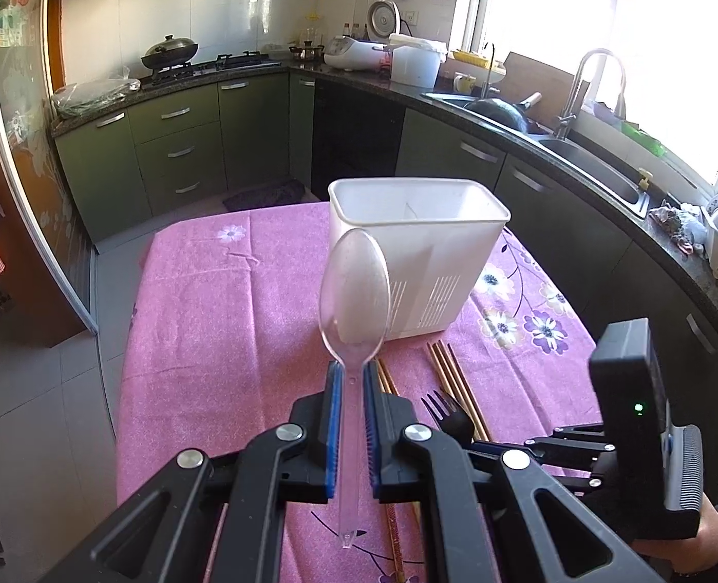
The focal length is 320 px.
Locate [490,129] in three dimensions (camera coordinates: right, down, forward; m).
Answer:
(0.364, -0.445, 0.733)

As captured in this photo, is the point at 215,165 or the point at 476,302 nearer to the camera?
the point at 476,302

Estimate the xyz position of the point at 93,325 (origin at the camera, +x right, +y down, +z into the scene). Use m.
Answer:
(-1.144, 0.145, 1.000)

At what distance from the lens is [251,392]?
27.7 centimetres

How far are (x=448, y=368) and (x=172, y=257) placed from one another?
15.20 inches

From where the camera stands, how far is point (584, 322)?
715mm

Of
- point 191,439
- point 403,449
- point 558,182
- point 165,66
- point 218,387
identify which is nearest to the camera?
point 403,449

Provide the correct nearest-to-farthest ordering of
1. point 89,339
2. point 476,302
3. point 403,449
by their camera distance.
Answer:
point 403,449 → point 476,302 → point 89,339

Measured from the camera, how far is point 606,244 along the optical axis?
0.586 metres

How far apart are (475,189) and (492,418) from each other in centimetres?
22.6

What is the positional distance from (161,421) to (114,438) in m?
0.942

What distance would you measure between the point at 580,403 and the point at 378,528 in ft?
0.899

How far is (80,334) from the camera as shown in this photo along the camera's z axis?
3.317 feet

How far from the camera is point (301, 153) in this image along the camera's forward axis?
166.5 centimetres

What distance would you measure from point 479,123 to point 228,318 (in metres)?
0.824

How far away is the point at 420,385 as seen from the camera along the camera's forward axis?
0.303m

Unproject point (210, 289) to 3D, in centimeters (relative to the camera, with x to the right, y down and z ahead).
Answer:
(-18.2, -0.3, 35.9)

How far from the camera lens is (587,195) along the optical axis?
58.5 cm

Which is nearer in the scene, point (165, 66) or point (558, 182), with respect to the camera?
point (558, 182)

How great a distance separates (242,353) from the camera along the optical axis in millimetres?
304

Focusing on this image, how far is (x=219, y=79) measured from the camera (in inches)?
47.12

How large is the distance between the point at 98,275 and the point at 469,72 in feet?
6.956
